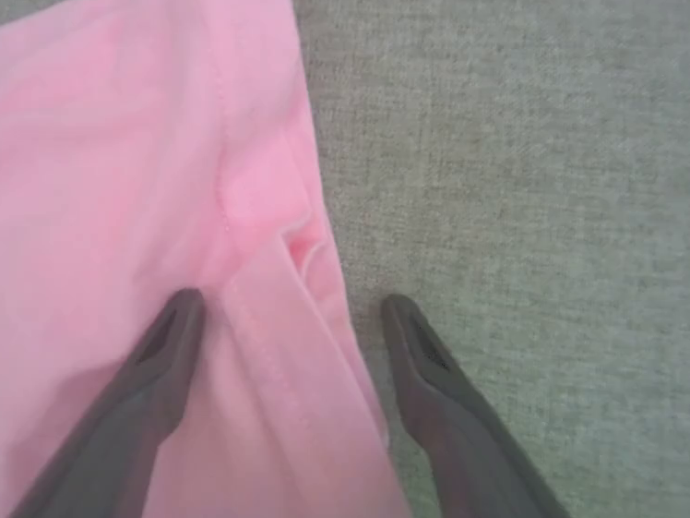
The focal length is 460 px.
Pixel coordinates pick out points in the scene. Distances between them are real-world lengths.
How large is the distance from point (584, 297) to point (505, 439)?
45mm

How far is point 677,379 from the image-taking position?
102 mm

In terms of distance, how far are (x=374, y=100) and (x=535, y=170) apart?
3.9cm

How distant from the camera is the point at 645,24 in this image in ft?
0.37

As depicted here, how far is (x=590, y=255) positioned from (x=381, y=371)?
0.05 m

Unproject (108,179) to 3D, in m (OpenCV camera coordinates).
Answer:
(-0.056, -0.019, 0.102)

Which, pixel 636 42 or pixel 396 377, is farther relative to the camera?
pixel 636 42

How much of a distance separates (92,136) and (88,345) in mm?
50

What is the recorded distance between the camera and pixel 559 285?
105 mm

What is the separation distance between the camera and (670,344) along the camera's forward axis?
0.10 m

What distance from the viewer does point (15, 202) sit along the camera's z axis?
0.10 m

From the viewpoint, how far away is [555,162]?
4.25 inches

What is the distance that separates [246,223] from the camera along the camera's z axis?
10.1 centimetres

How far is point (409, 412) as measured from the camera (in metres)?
0.09

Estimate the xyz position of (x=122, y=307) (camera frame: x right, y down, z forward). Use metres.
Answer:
(-0.050, 0.011, 0.097)

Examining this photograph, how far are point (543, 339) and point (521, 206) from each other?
0.03 metres

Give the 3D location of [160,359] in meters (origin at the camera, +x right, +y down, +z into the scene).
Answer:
(-0.033, 0.018, 0.079)

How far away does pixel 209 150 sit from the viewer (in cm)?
9.9

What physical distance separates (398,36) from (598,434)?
9.9cm
